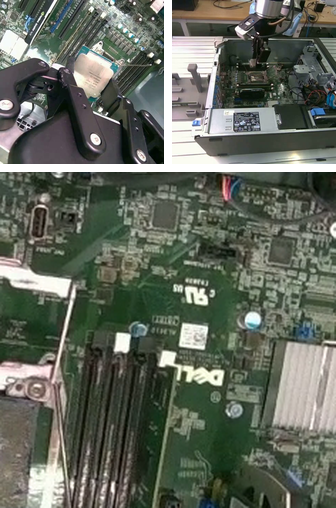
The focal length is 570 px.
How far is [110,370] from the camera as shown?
26.4 cm

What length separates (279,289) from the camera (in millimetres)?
290

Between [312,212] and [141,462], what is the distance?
145mm

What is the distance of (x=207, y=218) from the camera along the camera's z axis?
0.912 feet

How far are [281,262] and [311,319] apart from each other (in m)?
0.03

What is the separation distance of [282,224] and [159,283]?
0.06 m

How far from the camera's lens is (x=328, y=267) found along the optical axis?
0.30m

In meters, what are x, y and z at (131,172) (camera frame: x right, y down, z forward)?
(-0.017, -0.074, 0.260)

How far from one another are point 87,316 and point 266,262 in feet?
0.30

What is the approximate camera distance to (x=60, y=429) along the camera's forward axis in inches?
10.23

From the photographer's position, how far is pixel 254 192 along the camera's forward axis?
28.3 cm

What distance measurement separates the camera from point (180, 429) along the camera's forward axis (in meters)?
0.28

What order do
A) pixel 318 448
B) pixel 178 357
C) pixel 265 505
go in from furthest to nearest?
1. pixel 318 448
2. pixel 178 357
3. pixel 265 505

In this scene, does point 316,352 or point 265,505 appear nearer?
point 265,505

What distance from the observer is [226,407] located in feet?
0.94

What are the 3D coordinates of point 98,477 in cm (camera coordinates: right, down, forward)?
(-3.3, 6.7, 26.8)

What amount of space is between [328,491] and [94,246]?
173 mm

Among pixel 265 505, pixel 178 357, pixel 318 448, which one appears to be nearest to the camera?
pixel 265 505

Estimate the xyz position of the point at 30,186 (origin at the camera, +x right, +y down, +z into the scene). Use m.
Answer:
(-0.062, -0.069, 0.255)

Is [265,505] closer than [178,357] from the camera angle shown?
Yes

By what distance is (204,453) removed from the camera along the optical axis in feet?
0.93

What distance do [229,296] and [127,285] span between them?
0.05 m

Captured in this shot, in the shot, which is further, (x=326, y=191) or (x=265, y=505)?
(x=326, y=191)
